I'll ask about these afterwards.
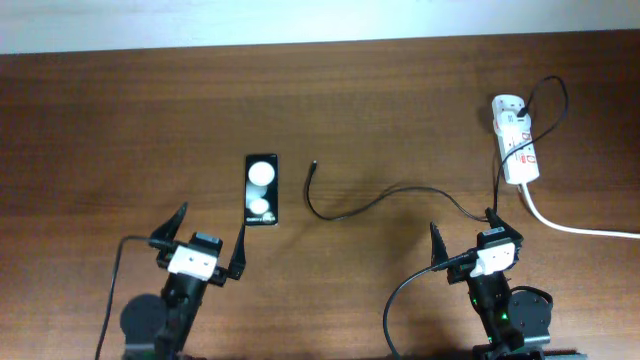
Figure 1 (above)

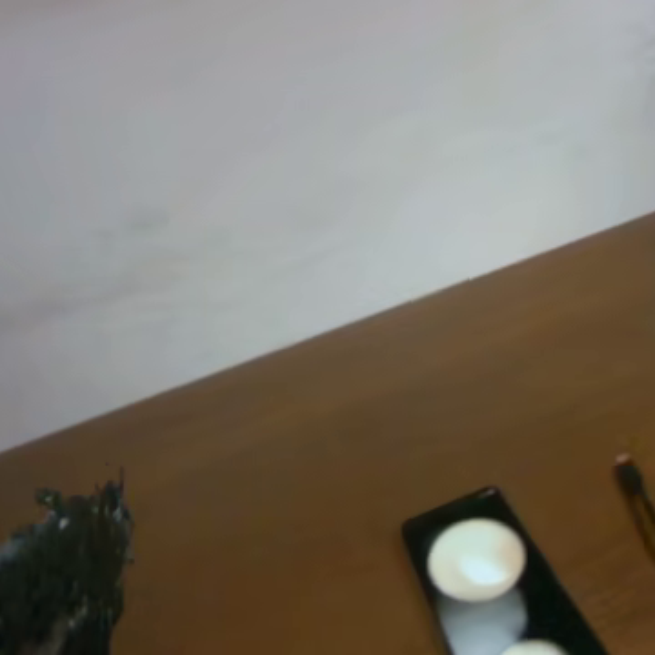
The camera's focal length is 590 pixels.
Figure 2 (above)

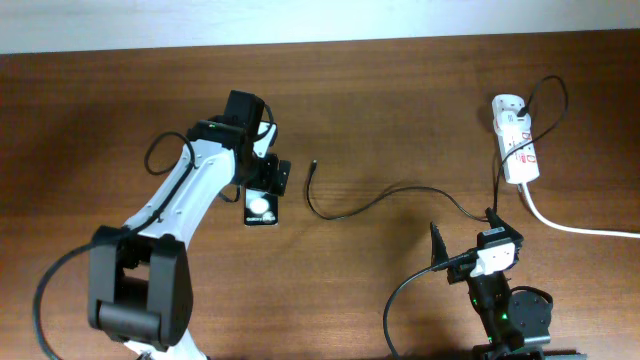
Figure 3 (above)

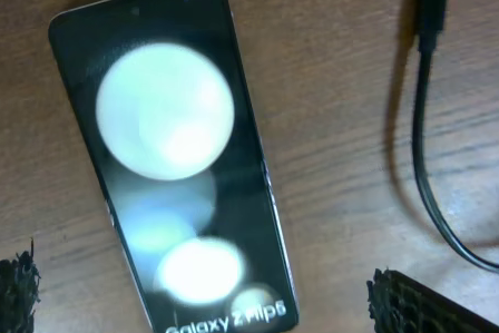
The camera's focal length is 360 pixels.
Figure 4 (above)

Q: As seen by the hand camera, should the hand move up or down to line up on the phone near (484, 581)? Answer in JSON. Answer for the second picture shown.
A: {"answer": "down"}
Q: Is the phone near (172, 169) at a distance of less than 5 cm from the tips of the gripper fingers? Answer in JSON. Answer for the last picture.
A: {"answer": false}
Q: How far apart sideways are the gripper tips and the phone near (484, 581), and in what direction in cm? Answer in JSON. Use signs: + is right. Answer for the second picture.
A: {"right_cm": 4.1}
